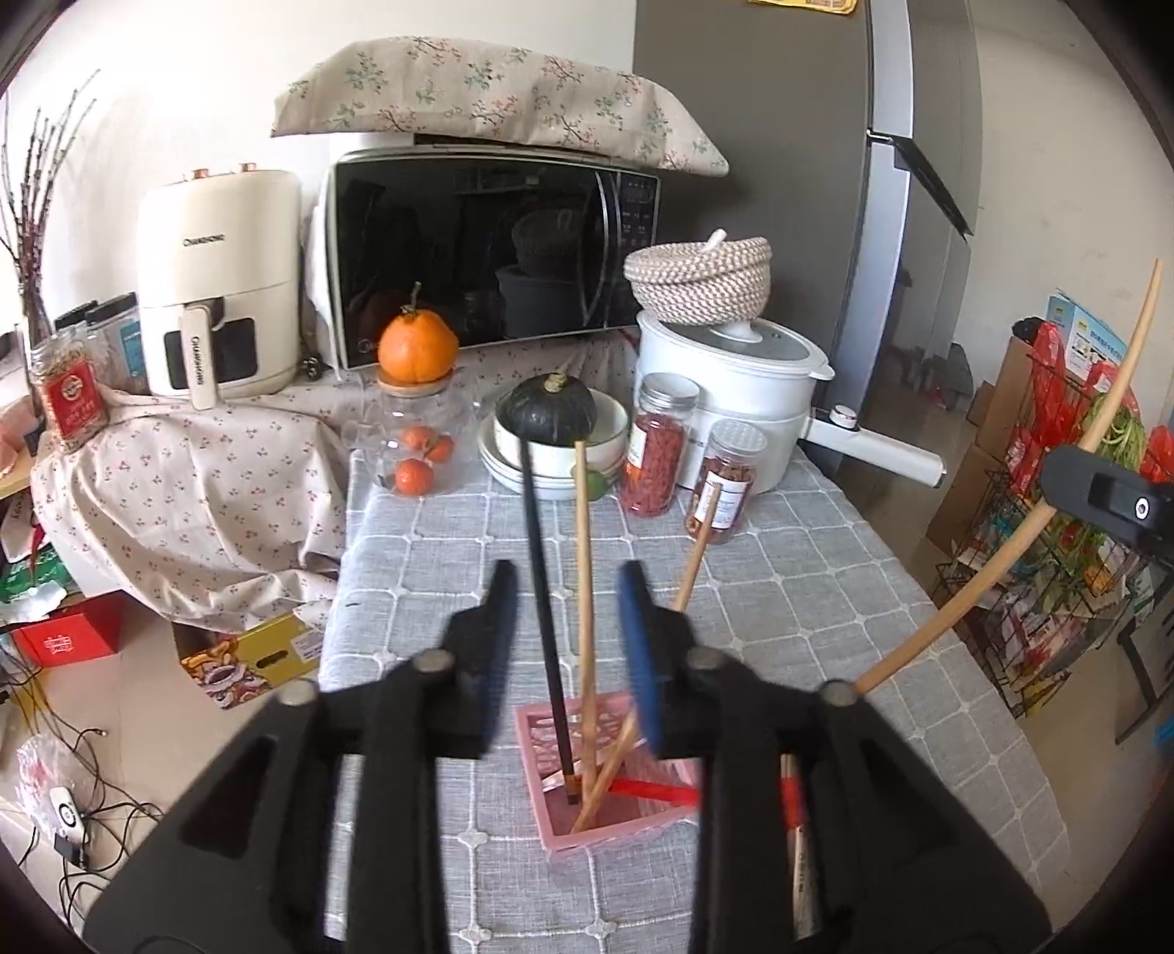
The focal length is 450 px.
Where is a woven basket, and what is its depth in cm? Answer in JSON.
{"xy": [682, 282], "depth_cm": 44.2}
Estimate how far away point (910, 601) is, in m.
0.37
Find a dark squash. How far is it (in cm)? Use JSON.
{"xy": [548, 409], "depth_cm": 47.1}
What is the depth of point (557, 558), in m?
0.42
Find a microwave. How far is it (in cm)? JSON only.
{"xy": [515, 243], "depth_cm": 50.8}
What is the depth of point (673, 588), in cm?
39.6
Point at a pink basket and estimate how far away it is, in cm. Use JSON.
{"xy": [642, 809], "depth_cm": 21.3}
